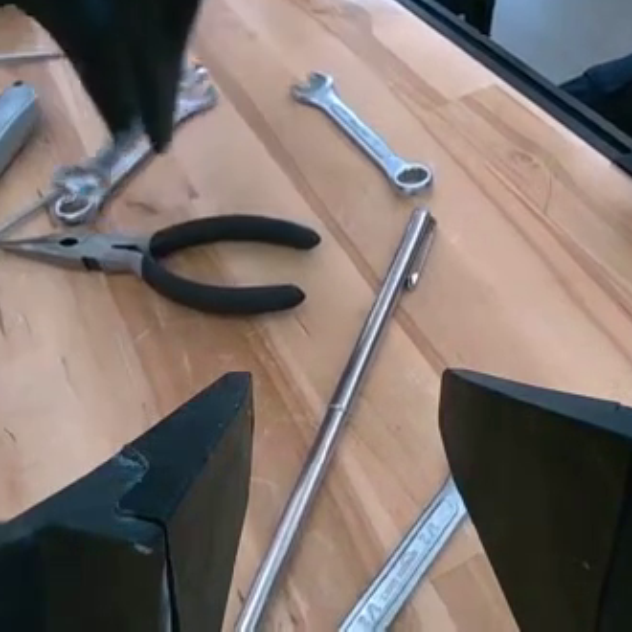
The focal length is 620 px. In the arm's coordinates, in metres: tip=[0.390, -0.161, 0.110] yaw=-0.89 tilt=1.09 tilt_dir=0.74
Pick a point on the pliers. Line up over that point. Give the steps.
Pliers: pixel (161, 269)
Where the gripper would land: (376, 593)
Offset right in the picture ≈ -0.084 m
Offset up in the picture ≈ 0.135 m
Picture right, in the arm's axes = (cos(yaw), sin(yaw)) = (cos(-0.89), sin(-0.89)) = (0.629, -0.777)
Picture up, in the arm's axes = (-sin(yaw), cos(yaw)) = (0.777, 0.629)
Move = offset right × picture right + offset up × picture up = -0.084 × (0.629, -0.777) + 0.135 × (0.777, 0.629) = (0.052, 0.150) m
Goal = tip + move = (0.390, -0.161) + (0.052, 0.150) = (0.442, -0.011) m
Distance to move = √(0.052² + 0.150²) = 0.159 m
Lined up to begin with (within 0.02 m)? 0.159 ≥ 0.02, so no
